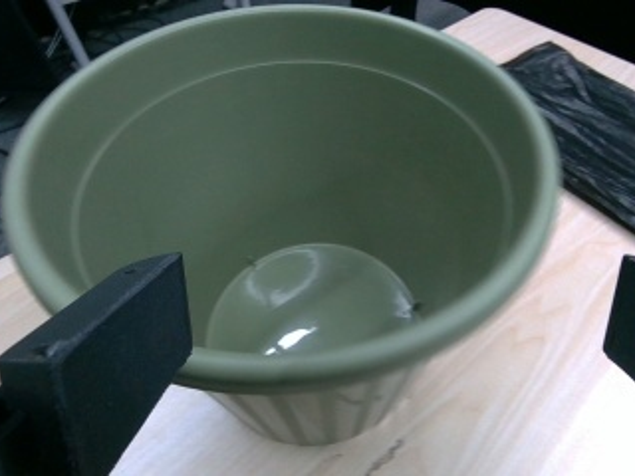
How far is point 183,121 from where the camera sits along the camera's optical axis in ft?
0.889

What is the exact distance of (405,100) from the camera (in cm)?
26.3

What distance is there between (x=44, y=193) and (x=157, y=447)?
0.188 metres

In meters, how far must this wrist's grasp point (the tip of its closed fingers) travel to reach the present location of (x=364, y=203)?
0.211

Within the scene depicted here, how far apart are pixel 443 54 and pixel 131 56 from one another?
0.166 m

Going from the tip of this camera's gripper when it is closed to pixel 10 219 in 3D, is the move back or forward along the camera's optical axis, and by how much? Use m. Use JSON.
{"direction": "forward", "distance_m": 0.057}

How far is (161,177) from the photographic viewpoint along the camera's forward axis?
0.884 ft

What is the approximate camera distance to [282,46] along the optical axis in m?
0.269

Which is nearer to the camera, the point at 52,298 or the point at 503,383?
the point at 52,298

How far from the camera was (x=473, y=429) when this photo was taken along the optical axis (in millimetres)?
286

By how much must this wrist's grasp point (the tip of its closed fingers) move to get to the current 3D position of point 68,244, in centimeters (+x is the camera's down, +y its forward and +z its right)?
(-0.5, 8.5, -12.8)

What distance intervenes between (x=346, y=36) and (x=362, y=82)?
1.11 inches

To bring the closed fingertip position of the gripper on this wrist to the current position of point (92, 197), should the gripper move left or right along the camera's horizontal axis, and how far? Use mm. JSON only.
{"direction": "left", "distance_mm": 132}

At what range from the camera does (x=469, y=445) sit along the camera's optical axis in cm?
28.0

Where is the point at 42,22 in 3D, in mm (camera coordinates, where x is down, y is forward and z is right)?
(-923, 1956, -1169)

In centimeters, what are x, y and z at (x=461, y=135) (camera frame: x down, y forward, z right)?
(-5.9, 24.0, 8.3)

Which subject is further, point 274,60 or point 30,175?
point 274,60

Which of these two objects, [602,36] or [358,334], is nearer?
[358,334]

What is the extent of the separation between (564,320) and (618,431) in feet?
0.283

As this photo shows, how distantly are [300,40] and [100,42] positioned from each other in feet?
6.675

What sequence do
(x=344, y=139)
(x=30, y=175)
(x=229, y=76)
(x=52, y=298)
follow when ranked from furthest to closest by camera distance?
(x=344, y=139), (x=229, y=76), (x=30, y=175), (x=52, y=298)

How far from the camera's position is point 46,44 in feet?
6.244

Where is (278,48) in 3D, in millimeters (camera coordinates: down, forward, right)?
(-117, 270, -23)

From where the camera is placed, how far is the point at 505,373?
308 mm

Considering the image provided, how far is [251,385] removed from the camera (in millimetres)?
117

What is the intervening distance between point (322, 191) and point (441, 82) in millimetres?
120

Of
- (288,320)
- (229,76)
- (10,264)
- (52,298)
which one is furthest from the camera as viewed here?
(10,264)
